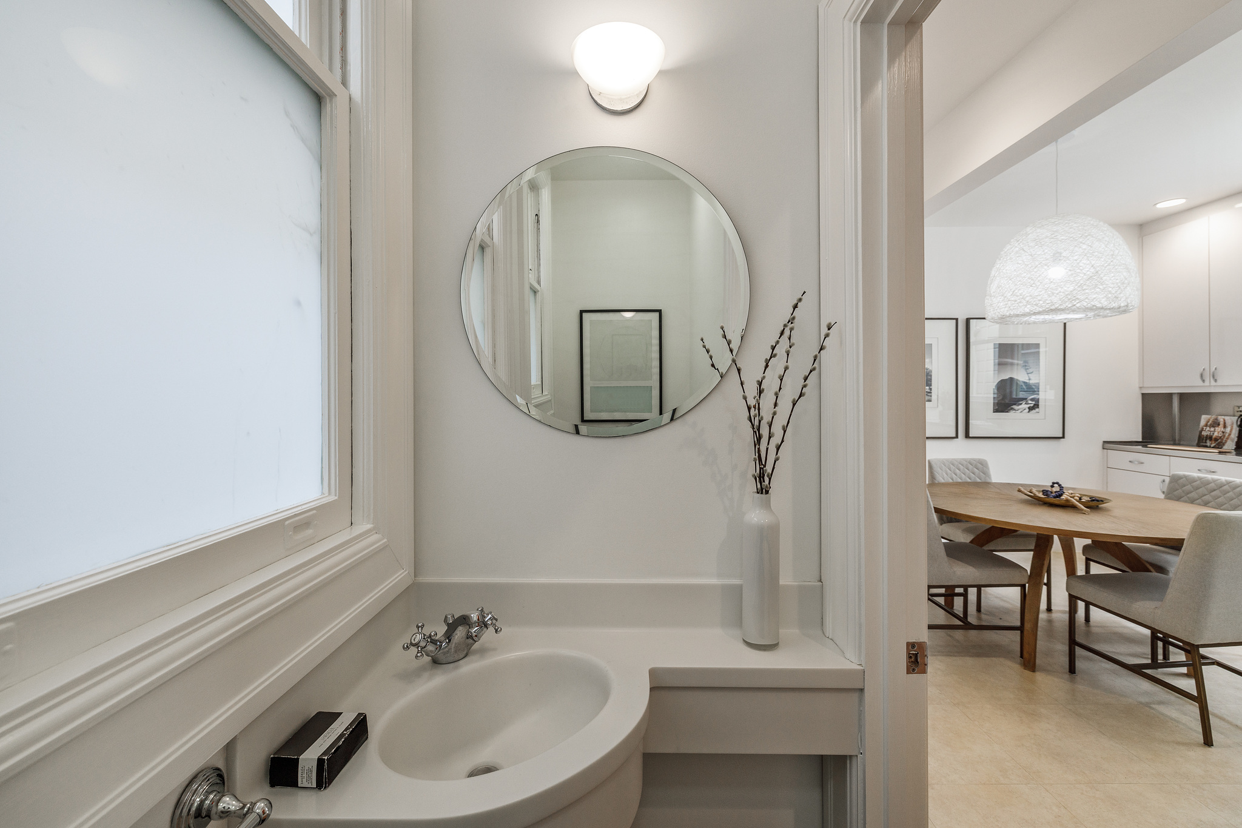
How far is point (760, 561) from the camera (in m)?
1.09
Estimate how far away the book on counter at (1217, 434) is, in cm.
354.5
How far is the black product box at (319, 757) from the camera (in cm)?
75.9
